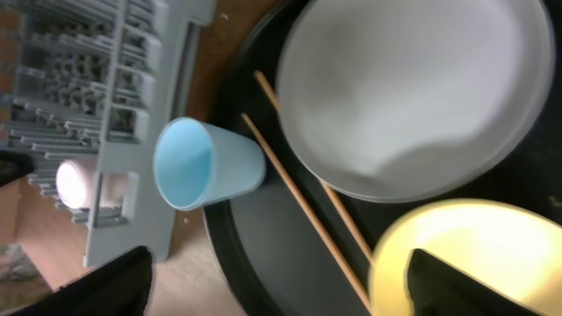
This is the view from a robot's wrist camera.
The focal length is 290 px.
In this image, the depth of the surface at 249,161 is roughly 0.266 m.
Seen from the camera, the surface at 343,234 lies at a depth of 0.247 m.
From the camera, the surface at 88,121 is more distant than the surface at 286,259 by 0.134 m.
